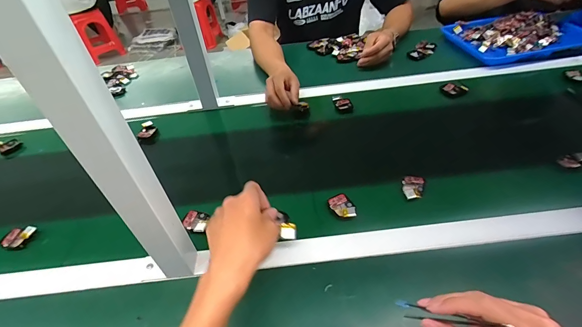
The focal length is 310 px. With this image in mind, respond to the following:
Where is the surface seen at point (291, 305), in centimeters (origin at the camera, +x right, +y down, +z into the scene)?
(0.0, 19.1, 41.8)

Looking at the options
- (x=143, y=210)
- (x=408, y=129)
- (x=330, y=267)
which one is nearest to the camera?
(x=143, y=210)

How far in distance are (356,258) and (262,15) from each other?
0.817 m

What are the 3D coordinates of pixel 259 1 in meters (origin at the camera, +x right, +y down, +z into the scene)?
(-0.098, -0.497, 0.950)

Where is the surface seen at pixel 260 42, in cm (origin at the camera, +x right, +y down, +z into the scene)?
(-8.6, -33.6, 86.0)

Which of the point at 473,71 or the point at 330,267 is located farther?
the point at 473,71

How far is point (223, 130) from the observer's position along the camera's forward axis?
0.820m

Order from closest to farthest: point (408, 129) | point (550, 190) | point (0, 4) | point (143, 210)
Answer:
point (0, 4), point (143, 210), point (550, 190), point (408, 129)

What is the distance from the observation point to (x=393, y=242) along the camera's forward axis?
458 mm

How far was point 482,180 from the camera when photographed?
1.784ft

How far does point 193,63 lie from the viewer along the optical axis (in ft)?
2.250

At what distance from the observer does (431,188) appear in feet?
1.942

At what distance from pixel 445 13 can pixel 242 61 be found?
87.6 centimetres

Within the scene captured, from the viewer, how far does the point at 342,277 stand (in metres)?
0.431

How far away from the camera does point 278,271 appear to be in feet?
1.461

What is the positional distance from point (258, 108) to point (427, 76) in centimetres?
42.4

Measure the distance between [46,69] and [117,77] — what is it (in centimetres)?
77.6

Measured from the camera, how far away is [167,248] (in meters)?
0.392

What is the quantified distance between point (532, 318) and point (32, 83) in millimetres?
456

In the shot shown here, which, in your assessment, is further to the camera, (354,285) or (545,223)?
(545,223)

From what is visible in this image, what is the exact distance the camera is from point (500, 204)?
1.820ft

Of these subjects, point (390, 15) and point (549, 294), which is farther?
point (390, 15)
